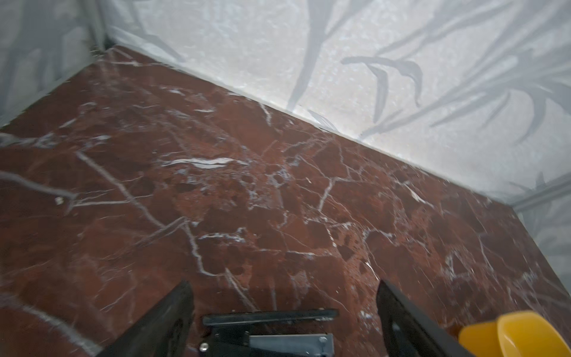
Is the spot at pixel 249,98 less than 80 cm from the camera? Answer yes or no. Yes
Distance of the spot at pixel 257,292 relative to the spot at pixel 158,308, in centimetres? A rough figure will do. 18 cm
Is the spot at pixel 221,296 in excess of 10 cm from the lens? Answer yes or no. Yes
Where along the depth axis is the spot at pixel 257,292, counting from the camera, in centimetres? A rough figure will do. 24 cm
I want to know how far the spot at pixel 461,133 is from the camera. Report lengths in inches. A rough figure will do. 20 in
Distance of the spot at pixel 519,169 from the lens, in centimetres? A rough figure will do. 58 cm
